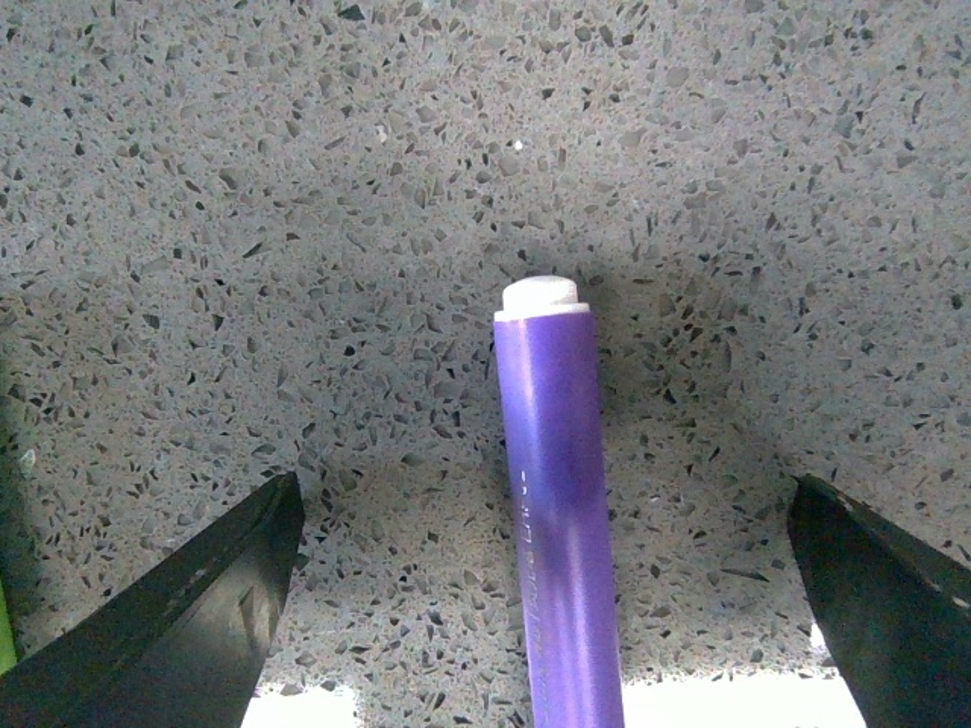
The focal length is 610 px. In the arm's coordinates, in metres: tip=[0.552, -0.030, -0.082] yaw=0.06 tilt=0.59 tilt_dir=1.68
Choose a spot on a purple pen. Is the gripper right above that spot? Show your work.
Purple pen: pixel (543, 326)
Where the gripper would land: (538, 500)
Gap right in the picture: about 0.000 m
Gap up in the picture: about 0.027 m
Picture right, in the arm's axes = (cos(yaw), sin(yaw)) = (cos(0.06), sin(0.06)) = (0.998, 0.060)
Picture up, in the arm's axes = (-sin(yaw), cos(yaw)) = (-0.060, 0.998)
Move = gap right * picture right + gap up * picture up = 0.000 * (0.998, 0.060) + 0.027 * (-0.060, 0.998) = (-0.002, 0.027) m
New position = tip + move = (0.552, -0.030) + (-0.002, 0.027) = (0.550, -0.003) m
Length of the move = sqrt((-0.002)^2 + 0.027^2) = 0.027 m
Lined up (within 0.02 m)? 0.027 >= 0.02, so no
